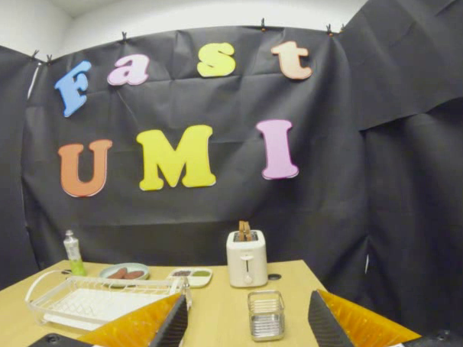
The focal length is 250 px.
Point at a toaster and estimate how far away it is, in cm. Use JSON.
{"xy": [244, 252], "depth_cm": 73.4}
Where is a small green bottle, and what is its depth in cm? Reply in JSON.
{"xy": [70, 242], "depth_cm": 73.6}
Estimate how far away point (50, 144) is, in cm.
93.9
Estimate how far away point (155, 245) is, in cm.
104.5
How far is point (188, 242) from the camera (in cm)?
106.1
